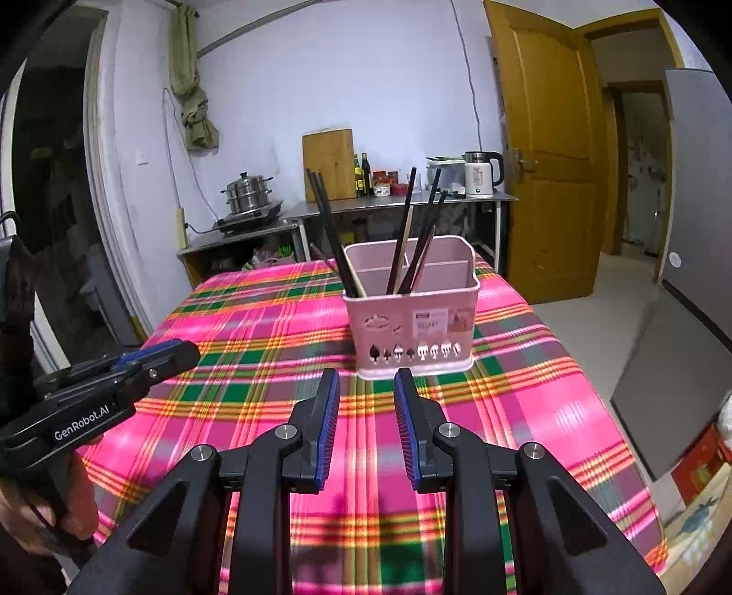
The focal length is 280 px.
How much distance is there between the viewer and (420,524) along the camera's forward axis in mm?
176

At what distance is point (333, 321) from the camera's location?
1.502ft

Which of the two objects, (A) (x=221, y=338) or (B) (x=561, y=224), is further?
(B) (x=561, y=224)

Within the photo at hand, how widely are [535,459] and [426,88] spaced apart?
1900 millimetres

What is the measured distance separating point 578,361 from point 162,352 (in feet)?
5.32

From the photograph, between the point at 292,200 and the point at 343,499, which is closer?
the point at 343,499

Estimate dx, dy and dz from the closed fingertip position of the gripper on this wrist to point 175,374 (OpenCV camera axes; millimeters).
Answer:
(-117, 4, 13)

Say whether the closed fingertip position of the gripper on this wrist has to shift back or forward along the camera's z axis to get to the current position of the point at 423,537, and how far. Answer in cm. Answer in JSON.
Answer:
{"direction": "forward", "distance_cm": 3.6}

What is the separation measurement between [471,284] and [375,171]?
59.62 inches

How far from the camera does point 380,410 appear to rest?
11.50 inches

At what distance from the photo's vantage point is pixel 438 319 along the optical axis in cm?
29.4

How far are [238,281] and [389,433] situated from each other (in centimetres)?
59.4

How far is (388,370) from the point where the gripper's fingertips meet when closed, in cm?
20.9

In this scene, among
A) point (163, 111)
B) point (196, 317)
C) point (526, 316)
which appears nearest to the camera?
point (526, 316)

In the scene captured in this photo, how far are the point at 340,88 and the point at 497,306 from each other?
5.417 ft

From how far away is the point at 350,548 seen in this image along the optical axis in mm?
163

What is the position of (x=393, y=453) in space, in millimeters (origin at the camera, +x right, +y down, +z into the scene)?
(28, 139, 243)

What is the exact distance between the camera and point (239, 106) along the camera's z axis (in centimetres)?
134.0

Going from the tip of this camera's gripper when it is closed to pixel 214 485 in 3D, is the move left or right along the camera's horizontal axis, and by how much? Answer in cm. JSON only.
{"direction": "left", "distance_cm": 4.2}

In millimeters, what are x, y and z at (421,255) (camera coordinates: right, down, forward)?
(55, -50, 263)

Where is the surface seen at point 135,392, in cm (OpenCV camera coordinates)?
(-11.9, 4.4, 10.5)

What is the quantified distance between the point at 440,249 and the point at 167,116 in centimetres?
177.3

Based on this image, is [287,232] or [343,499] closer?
[343,499]

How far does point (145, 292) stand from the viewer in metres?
1.12

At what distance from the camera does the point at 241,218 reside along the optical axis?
1.32 meters

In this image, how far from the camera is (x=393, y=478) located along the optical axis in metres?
0.22

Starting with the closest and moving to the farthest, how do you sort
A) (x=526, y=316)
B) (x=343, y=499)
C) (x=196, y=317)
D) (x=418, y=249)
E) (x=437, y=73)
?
(x=343, y=499)
(x=418, y=249)
(x=526, y=316)
(x=196, y=317)
(x=437, y=73)
